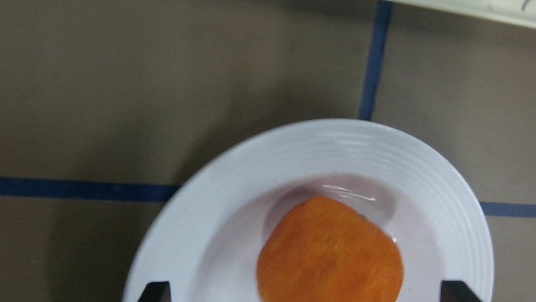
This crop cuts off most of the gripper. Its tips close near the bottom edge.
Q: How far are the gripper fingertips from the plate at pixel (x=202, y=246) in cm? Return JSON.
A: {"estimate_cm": 8.1}
